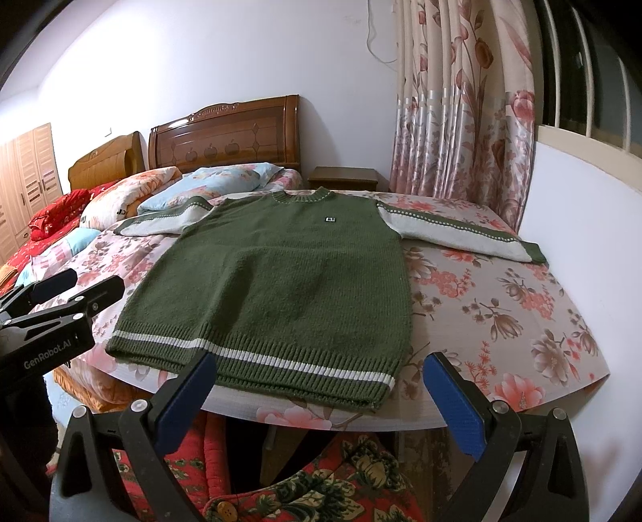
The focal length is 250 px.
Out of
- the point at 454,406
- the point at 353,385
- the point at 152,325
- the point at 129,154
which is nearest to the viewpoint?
the point at 454,406

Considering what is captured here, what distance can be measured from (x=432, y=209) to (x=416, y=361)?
1.453 ft

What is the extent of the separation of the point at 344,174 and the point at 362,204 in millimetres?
1234

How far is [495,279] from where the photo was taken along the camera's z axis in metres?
0.324

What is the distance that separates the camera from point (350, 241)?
40.1 cm

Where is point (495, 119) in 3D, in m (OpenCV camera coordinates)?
(0.493, -0.453, 0.446)

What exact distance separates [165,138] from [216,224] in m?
2.049

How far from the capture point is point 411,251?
38.5 centimetres

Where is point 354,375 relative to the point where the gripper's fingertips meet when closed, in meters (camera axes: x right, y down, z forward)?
(0.031, 0.050, 0.084)

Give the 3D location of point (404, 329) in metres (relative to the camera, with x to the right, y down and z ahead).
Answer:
(0.091, 0.054, 0.254)

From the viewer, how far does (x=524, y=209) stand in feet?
1.391

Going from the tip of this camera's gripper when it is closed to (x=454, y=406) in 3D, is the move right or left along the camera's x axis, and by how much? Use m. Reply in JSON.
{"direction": "right", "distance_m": 0.050}

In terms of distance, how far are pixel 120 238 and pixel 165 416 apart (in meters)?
0.682

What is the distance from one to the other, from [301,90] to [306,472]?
2.042 metres

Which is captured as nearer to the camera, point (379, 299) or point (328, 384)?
point (328, 384)

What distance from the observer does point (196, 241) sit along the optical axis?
42.5 centimetres

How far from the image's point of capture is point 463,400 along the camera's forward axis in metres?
0.070

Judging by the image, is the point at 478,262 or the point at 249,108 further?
the point at 249,108

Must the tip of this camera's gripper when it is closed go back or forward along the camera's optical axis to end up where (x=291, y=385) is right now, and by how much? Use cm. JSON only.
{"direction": "forward", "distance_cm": 7.8}

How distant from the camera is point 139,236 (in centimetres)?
48.7

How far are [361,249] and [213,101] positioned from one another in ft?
6.798

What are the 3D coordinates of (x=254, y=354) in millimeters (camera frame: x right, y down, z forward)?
(-66, 75, 237)

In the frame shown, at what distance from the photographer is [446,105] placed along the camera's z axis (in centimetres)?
56.7

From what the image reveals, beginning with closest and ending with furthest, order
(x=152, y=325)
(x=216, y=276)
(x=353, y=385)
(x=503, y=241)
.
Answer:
(x=353, y=385) → (x=152, y=325) → (x=216, y=276) → (x=503, y=241)

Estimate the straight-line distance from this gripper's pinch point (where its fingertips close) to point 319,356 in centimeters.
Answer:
11.4

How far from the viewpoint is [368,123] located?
1.525 metres

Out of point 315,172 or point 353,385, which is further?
point 315,172
